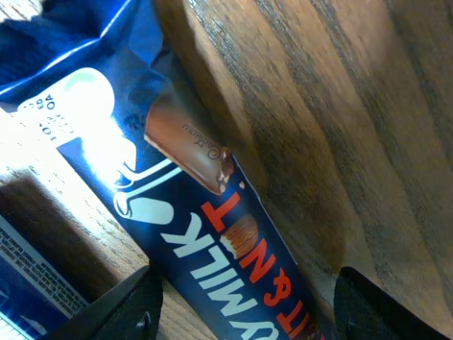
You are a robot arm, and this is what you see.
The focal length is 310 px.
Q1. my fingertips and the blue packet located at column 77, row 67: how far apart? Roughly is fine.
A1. 0.07 metres

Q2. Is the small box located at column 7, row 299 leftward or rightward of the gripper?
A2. left

